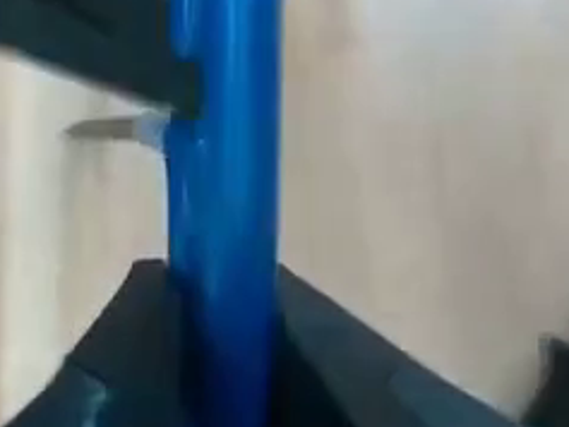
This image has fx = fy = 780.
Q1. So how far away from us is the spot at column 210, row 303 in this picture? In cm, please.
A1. 8.5

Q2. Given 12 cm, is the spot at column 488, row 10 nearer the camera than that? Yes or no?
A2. no

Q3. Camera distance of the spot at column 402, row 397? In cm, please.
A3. 7.1

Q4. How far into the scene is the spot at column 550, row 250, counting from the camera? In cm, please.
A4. 16.6

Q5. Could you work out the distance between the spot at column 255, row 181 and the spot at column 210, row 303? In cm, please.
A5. 1.4

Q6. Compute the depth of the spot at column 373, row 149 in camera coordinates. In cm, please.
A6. 19.2

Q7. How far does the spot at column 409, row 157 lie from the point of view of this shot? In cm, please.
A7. 18.6

